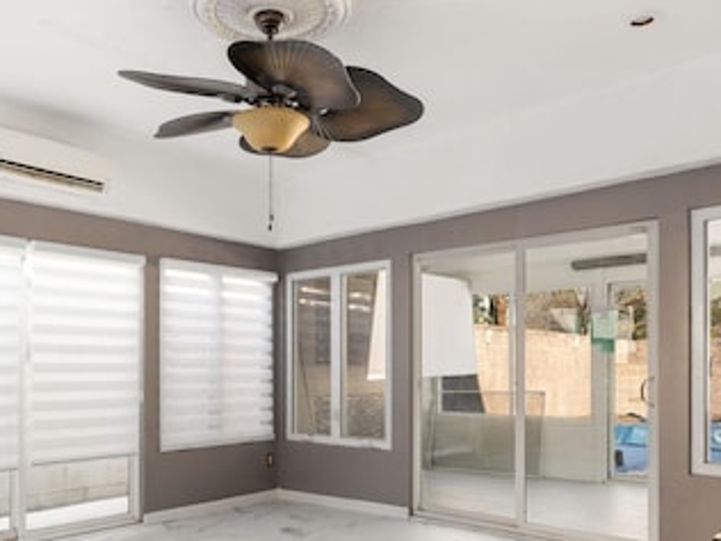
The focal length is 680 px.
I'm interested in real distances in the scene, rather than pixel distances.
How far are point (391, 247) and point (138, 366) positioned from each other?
2428 mm

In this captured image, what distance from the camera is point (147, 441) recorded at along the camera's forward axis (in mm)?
5407

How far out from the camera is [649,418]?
4.61 metres

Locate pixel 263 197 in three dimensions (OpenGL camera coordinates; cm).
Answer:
(-95, 68, -659)

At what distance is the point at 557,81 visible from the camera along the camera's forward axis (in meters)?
4.65

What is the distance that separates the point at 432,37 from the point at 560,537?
3.55 m

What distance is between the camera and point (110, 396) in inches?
205

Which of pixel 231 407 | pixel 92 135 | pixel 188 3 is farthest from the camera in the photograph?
pixel 231 407

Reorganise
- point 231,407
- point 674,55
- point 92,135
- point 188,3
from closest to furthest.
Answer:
1. point 188,3
2. point 674,55
3. point 92,135
4. point 231,407

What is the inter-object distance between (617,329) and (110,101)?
4106mm

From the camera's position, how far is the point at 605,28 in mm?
3960

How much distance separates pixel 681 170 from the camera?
4.62m

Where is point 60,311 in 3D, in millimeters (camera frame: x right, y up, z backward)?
(-2300, -317, -4993)

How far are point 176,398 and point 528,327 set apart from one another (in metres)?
3.01

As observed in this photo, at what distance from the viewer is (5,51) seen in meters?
3.95

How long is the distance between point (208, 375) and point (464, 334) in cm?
234

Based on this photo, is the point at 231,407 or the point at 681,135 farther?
the point at 231,407

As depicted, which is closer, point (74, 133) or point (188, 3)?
point (188, 3)

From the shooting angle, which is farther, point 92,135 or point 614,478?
point 614,478

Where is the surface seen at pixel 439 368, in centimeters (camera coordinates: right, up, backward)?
(69, -89, -605)

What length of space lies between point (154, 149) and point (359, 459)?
324 centimetres

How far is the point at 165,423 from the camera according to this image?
558 cm

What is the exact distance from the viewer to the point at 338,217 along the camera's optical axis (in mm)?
6252
